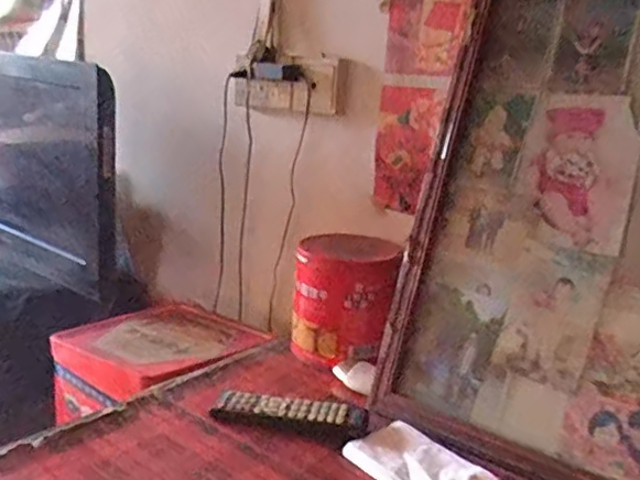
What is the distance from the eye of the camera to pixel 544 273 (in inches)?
27.37

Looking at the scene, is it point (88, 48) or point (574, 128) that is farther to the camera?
point (88, 48)

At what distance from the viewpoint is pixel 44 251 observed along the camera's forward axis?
1.163 metres

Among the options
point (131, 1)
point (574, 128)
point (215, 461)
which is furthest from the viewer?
point (131, 1)

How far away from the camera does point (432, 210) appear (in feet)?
2.527

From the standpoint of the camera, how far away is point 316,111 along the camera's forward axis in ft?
3.193

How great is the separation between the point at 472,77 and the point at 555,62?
9.8 centimetres

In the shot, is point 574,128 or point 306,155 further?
point 306,155

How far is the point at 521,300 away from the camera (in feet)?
2.303

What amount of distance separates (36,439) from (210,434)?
0.181 meters

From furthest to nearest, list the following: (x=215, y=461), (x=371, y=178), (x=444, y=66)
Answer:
(x=371, y=178) > (x=444, y=66) > (x=215, y=461)

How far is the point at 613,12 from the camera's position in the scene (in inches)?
27.42

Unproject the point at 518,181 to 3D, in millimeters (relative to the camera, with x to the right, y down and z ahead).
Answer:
(234, -70, 729)

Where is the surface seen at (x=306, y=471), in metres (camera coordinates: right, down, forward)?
(-0.014, 0.239, 0.635)

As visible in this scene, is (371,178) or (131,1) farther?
(131,1)

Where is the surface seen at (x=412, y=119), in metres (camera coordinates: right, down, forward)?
(0.133, -0.174, 0.888)

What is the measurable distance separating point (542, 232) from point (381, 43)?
0.380m

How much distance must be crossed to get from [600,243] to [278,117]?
552 millimetres

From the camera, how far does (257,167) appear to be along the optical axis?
107.2cm

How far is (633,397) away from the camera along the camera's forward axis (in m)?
0.631

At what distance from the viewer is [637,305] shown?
64.3cm

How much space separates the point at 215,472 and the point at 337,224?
494mm

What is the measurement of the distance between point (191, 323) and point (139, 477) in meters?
0.459
